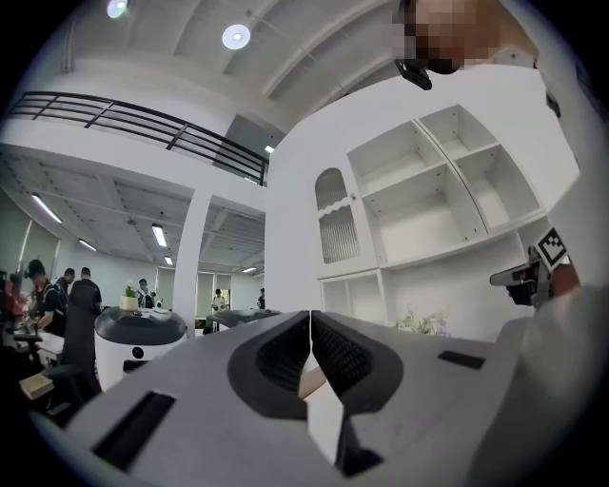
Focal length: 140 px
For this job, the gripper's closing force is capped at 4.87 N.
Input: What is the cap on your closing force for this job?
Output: 4.87 N
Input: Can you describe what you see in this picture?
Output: A wide fisheye view shows dark gripper jaws in front, a white cabinet with open shelves and a glass-paned door, some flowers, and people working in a bright room with an upper balcony to the left.
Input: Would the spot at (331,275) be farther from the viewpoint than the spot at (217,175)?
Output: no
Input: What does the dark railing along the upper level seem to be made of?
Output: Probably painted metal
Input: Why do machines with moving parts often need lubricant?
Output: Lubricant reduces friction and wear between parts that rub against each other.
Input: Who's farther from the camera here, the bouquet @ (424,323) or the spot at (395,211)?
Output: the spot at (395,211)
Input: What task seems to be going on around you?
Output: A gripper is being used near a white shelving unit, but the exact task isn't clear from this view.
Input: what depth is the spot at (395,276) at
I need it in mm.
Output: ~687mm
